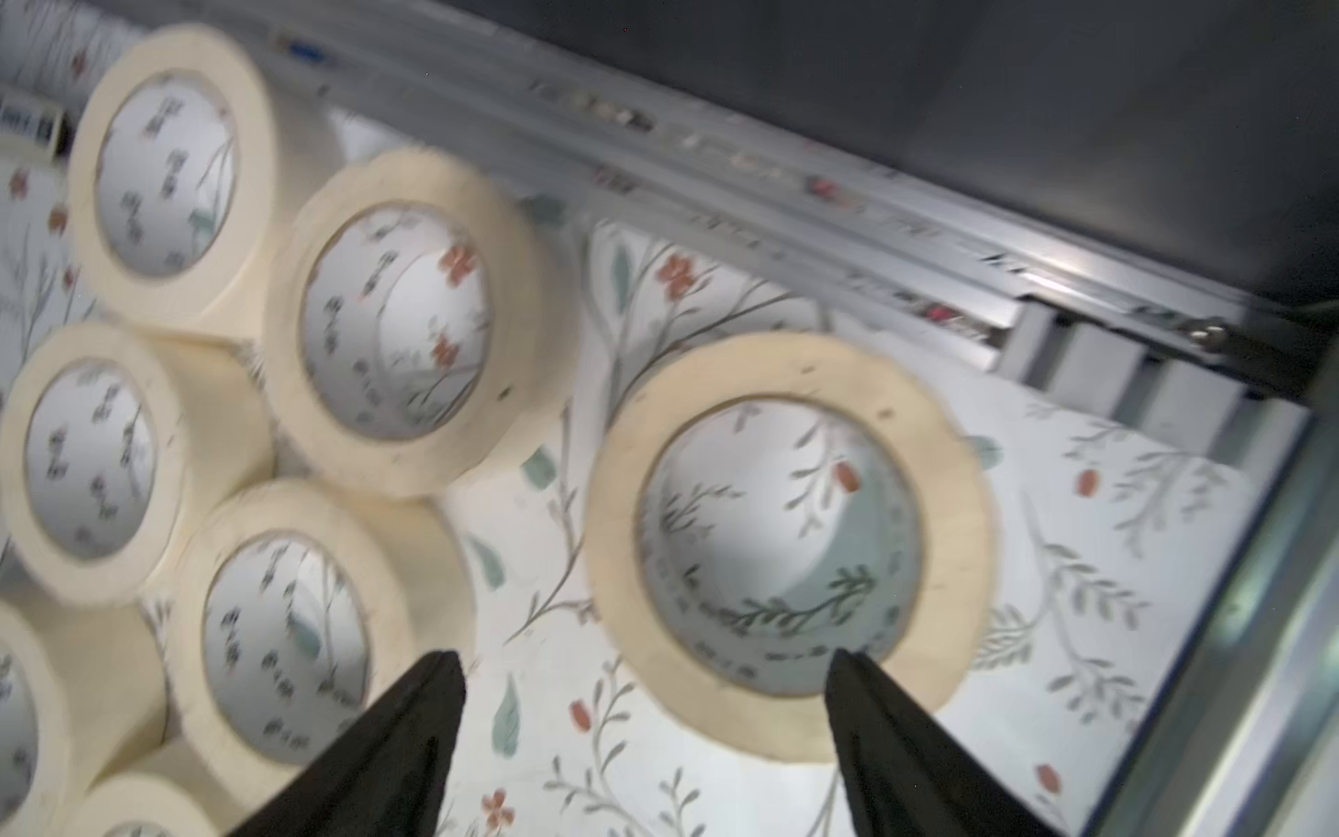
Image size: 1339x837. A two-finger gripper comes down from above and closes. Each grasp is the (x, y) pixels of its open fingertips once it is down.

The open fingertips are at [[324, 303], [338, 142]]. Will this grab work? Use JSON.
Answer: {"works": false, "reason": "finger_hits_object"}

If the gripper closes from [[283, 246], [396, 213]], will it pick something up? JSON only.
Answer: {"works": false, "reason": "finger_hits_object"}

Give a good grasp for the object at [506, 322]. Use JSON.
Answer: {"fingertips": [[437, 515], [443, 394]]}

